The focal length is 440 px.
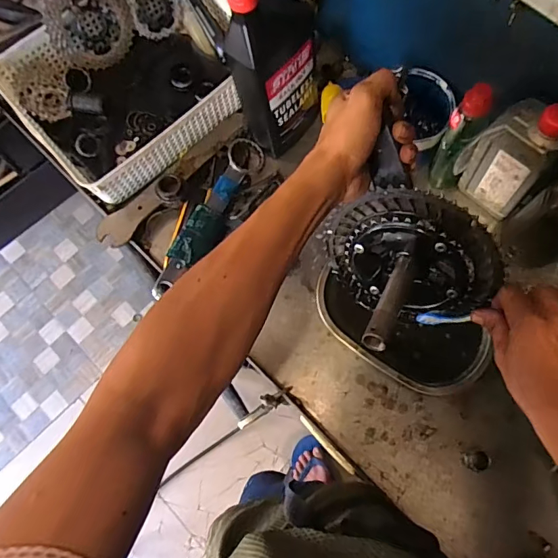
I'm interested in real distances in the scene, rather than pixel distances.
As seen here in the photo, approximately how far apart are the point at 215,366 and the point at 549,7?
418 mm

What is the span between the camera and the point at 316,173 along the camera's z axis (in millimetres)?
375

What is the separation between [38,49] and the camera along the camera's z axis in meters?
0.64

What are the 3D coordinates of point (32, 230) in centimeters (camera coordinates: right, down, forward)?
(-83.2, -16.5, 156.4)

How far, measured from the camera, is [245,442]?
4.461ft

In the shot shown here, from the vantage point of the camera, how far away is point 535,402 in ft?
1.21

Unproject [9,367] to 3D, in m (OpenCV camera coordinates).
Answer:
(-0.867, 0.284, 1.503)

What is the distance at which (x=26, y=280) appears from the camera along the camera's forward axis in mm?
1568

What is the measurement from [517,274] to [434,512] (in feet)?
1.01

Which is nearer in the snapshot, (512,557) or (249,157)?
(512,557)

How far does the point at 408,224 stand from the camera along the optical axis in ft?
1.43

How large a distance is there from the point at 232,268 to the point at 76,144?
44.9 cm

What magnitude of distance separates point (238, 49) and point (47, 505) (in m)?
0.43

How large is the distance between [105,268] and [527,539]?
1.41 m

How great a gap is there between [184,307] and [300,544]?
0.22 m

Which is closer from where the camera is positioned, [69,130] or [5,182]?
[69,130]

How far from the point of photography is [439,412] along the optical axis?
52.6 cm

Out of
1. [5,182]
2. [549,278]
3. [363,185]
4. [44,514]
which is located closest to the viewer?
[44,514]

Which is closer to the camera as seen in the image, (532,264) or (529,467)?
(529,467)

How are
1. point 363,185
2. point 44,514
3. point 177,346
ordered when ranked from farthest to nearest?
1. point 363,185
2. point 177,346
3. point 44,514

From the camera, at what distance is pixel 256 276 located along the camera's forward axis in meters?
0.35

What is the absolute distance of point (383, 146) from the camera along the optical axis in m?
0.41

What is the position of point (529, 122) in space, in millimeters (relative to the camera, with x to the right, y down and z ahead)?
(264, -165, 448)
